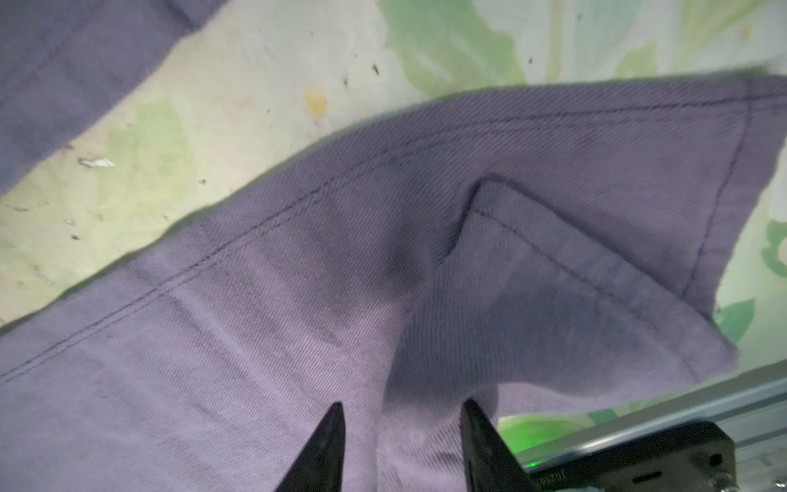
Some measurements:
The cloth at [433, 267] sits 0.050 m from the gripper's fingertips.
